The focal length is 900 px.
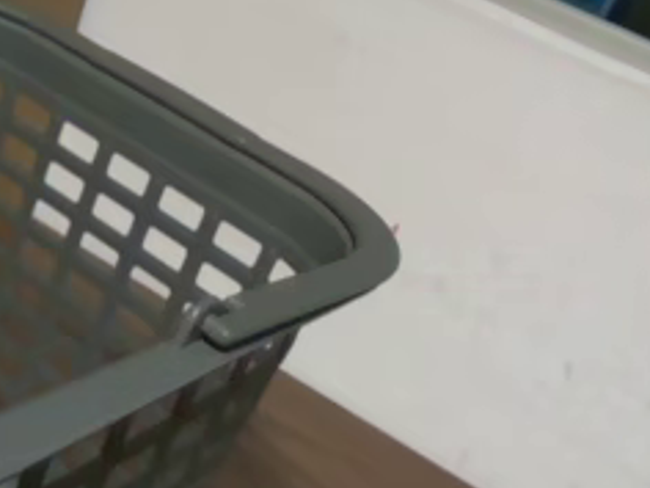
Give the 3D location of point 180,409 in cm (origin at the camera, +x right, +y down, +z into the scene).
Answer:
(-4.8, 5.4, 28.8)

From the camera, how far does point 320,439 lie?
2.398ft

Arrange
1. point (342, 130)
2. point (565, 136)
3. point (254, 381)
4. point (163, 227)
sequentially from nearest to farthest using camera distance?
point (254, 381) < point (163, 227) < point (565, 136) < point (342, 130)

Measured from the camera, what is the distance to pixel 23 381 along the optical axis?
0.493 m

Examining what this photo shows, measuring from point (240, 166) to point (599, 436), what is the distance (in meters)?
0.439

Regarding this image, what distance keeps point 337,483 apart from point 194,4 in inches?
16.90

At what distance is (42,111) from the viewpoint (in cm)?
47.0

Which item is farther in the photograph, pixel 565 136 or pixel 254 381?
pixel 565 136

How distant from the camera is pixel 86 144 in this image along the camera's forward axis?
0.472 meters

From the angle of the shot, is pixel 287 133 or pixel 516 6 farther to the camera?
pixel 287 133

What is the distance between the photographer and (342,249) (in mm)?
370

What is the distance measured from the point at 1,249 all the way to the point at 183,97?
0.139m

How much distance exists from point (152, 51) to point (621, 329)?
18.41 inches

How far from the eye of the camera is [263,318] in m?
0.269

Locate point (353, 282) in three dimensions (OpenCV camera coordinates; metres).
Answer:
(0.010, 0.014, 0.323)

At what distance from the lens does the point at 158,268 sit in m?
0.442

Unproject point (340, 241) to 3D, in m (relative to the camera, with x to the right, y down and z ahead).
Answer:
(0.005, -0.001, 0.375)

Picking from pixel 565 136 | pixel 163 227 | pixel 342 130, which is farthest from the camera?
pixel 342 130

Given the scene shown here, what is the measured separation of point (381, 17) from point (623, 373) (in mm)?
337

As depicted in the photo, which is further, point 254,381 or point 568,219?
point 568,219

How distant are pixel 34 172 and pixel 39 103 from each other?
0.036 meters

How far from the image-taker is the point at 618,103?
679 mm

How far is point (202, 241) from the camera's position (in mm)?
429
